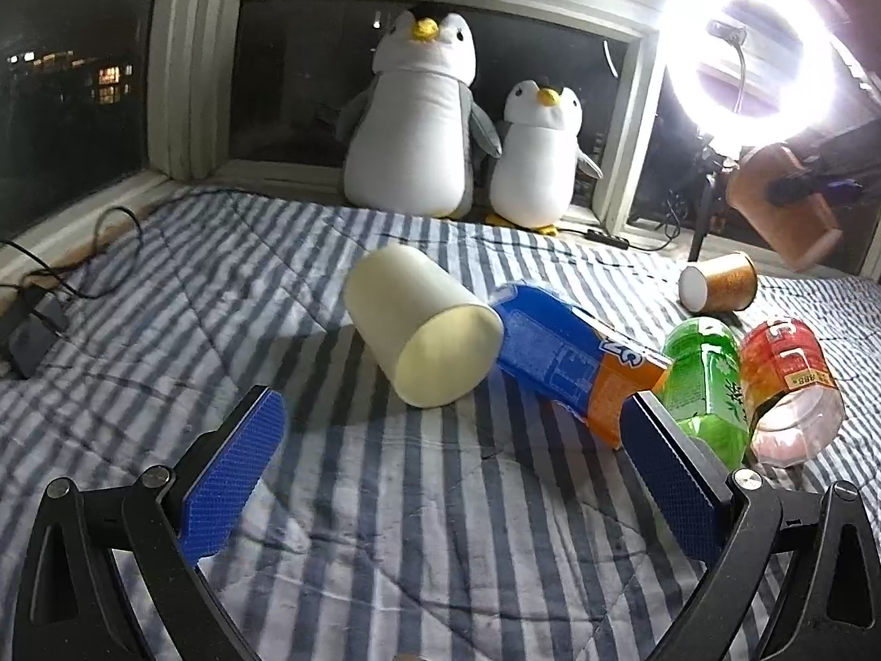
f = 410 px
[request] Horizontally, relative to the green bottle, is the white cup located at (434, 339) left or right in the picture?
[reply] Left
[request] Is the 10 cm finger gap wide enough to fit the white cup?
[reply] Yes
